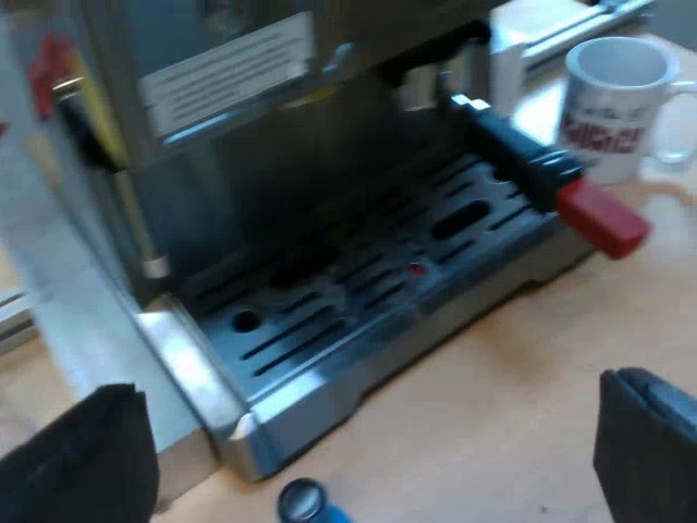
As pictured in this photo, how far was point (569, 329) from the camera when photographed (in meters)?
0.47

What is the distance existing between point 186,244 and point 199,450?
5.24 inches

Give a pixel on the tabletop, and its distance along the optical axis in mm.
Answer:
(489, 413), 429 mm

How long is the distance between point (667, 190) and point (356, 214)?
0.28 meters

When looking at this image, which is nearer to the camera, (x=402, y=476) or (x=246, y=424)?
(x=246, y=424)

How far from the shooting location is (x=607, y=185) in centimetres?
57.3

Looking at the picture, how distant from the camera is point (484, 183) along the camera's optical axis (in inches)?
19.63

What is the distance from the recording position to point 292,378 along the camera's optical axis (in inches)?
15.41

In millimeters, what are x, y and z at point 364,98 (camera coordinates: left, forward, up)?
(-5, 458, 124)

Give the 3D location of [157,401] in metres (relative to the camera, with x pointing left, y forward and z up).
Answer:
(0.118, 0.393, -0.073)

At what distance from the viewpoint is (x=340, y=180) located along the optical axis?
1.606 feet

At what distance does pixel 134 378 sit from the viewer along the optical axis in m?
0.41

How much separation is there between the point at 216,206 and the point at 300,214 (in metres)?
0.07

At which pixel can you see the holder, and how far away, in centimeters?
(527, 163), 35.3 centimeters

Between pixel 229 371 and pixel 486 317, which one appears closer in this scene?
pixel 229 371

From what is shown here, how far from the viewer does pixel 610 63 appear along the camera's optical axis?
1.861 feet

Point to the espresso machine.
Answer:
[218,142]

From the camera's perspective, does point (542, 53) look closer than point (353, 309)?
No

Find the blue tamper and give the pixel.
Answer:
[305,503]

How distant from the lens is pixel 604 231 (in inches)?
12.69

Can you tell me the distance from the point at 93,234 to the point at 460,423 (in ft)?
0.91
